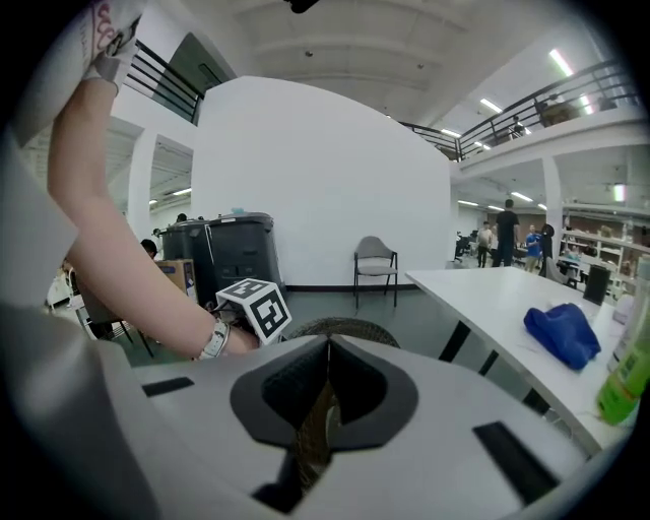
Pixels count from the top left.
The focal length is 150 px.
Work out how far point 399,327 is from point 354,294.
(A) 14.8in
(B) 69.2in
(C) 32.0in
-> C
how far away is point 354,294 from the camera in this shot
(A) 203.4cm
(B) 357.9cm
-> A
